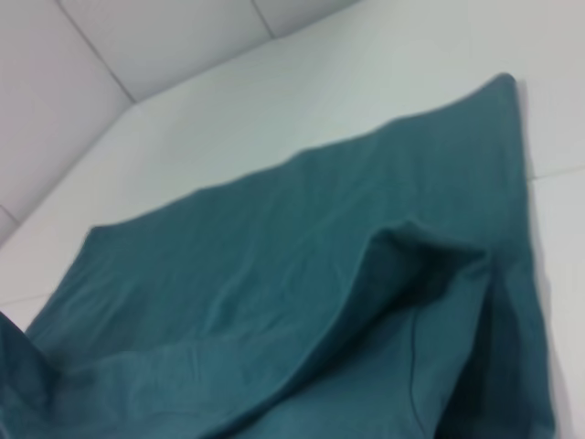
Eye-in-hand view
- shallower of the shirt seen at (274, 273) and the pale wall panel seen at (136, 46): shirt
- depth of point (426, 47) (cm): 63.2
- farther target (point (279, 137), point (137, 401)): point (279, 137)
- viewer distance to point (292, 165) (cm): 57.8
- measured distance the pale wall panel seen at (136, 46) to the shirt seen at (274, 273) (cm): 85.6
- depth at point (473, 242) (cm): 34.6
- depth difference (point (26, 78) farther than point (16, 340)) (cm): 55.5
